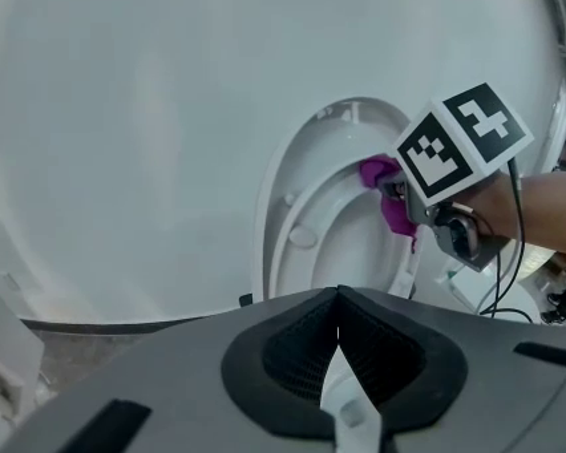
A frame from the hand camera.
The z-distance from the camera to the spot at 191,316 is 944 mm.
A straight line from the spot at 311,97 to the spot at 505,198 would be 565 mm long.
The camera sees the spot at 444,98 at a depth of 89 mm.
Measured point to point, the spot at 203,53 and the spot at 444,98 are 553 mm apart.
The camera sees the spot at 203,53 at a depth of 391 mm.
